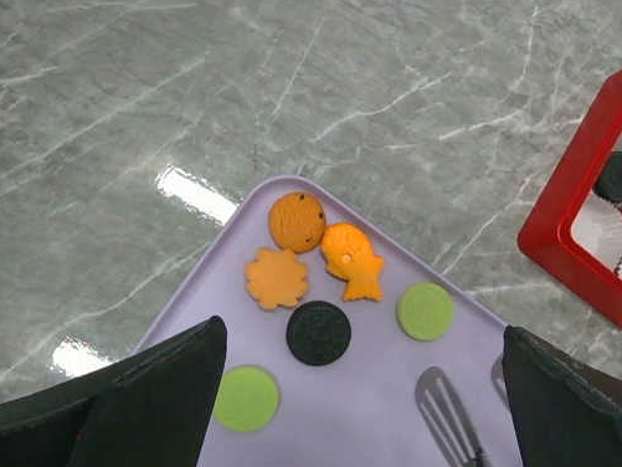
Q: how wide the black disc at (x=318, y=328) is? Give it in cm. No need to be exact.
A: around 5 cm
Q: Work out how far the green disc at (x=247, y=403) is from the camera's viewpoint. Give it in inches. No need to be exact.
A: around 13 in
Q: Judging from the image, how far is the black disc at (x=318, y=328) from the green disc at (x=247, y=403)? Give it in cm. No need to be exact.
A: around 7 cm
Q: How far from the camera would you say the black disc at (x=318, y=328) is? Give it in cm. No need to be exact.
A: around 34 cm
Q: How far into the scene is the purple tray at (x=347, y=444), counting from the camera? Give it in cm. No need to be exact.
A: around 36 cm
